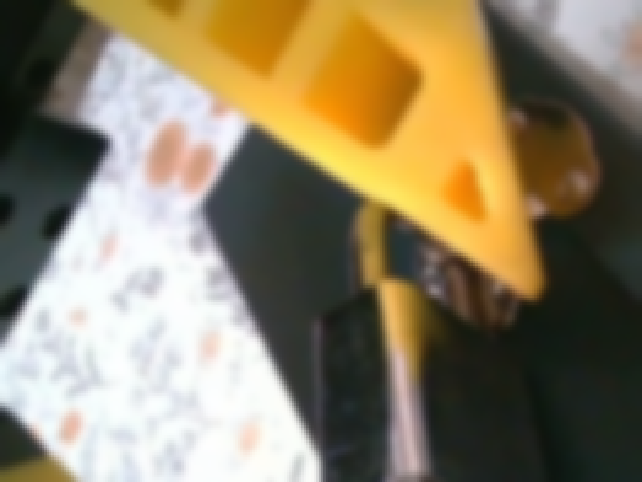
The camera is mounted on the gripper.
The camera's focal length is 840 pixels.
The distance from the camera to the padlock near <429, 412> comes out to 97 mm.
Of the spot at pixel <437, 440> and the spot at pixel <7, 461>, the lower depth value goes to the spot at pixel <437, 440>.
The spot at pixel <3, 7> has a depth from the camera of 118 mm.
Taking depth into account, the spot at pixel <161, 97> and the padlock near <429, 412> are 448 mm apart.
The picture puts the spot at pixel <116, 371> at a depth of 468 mm.
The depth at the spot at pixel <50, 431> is 508 mm.
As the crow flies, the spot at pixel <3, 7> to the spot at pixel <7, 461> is 67 mm.
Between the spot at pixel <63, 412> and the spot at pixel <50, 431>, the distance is 16 mm.
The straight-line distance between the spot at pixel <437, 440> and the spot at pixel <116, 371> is 396 mm.
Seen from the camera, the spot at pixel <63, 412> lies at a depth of 503 mm.
